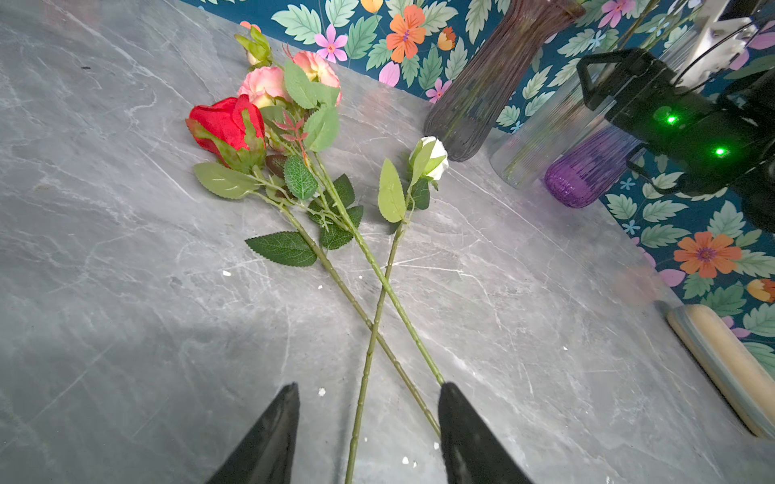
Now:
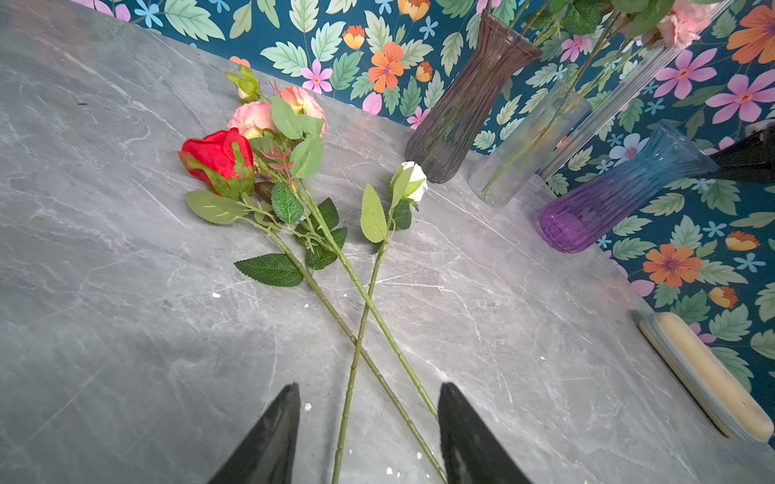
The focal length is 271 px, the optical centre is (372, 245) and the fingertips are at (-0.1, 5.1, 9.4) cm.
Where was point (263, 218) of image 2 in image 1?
[275, 193]
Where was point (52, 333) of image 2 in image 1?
[58, 308]
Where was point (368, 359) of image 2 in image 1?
[384, 345]
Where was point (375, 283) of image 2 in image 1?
[392, 265]
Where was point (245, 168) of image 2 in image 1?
[256, 139]
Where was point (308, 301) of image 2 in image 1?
[322, 282]
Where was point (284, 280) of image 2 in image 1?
[297, 259]
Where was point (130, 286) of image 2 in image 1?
[138, 261]
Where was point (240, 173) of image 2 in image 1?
[251, 144]
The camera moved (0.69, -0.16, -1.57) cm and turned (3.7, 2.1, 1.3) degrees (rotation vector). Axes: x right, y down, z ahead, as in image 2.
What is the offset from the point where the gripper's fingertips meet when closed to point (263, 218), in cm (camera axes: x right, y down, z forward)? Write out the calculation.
In image 1: (275, 193)
Lens distortion: small
Without the rotation = (275, 193) rotated by (-3.7, -2.1, -1.3) degrees = (264, 213)
Shift in y = 213 - 218 = -5 px, too small to triangulate
Depth ~ 24.5 cm
Right of the camera ~ -9.8 cm
Down from the camera ~ -2.3 cm
Offset = (right, down, depth) - fingertips = (-9.8, -2.3, 24.5) - (-0.1, 5.1, 9.4) = (-9.7, -7.4, 15.1) cm
Between the fingers? no
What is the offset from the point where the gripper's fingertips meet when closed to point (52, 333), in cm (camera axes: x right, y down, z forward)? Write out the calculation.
In image 1: (58, 308)
Lens distortion: small
Without the rotation = (58, 308) rotated by (-3.7, -2.1, -1.3) degrees = (29, 338)
Shift in x = 29 - 52 = -23 px
Pixels from centre = 29 - 372 = -343 px
Depth = (focal length * move right - pixels from centre * move ahead) / shift = (271 * 0.69 - (-343) * (-1.57)) / (-23) = (186.99 - 538.51) / (-23) = -351.52 / (-23) = 15.3 cm
Right of the camera ~ -18.2 cm
Down from the camera ~ 4.7 cm
Offset = (right, down, depth) - fingertips = (-18.2, 4.7, 15.3) - (-0.1, 5.1, 9.4) = (-18.1, -0.4, 5.9) cm
Between the fingers? no
